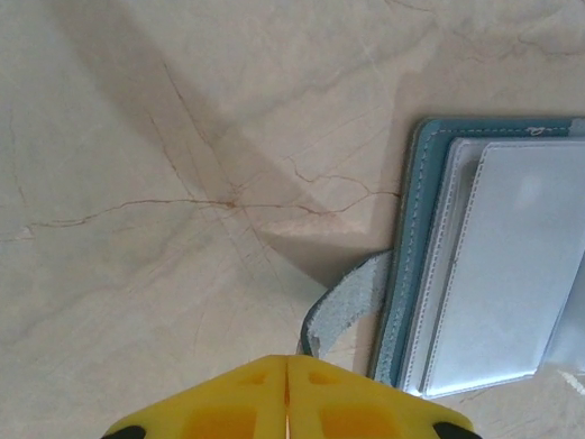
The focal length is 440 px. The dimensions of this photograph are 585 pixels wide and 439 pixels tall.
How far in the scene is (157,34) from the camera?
0.092 meters

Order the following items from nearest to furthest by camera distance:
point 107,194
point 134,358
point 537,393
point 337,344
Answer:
point 107,194 < point 134,358 < point 337,344 < point 537,393

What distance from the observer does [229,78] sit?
10.0 cm

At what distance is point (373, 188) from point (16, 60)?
9.1 centimetres

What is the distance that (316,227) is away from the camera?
0.125m

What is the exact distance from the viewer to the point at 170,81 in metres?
0.096

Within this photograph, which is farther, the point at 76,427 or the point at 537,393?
the point at 537,393

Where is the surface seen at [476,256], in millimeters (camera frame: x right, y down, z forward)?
(57, 11, 138)

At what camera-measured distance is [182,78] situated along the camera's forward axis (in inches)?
3.81

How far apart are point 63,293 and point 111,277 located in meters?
0.012

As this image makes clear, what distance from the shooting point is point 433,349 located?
0.488 ft

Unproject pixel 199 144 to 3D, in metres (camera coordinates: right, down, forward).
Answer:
(-0.022, -0.018, 0.104)

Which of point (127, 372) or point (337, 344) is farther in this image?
point (337, 344)

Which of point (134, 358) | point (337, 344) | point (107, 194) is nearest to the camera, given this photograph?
point (107, 194)

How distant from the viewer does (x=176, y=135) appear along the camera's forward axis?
10.1 cm

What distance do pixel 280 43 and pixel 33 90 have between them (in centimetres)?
5.4

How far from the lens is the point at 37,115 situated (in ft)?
0.294

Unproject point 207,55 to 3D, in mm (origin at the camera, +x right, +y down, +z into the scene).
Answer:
(-19, -37, 97)

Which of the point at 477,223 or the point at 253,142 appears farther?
the point at 477,223

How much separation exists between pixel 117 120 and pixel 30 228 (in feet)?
0.104

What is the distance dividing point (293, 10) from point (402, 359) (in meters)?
0.114

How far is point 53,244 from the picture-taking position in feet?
0.331

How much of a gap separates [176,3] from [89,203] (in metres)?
0.048
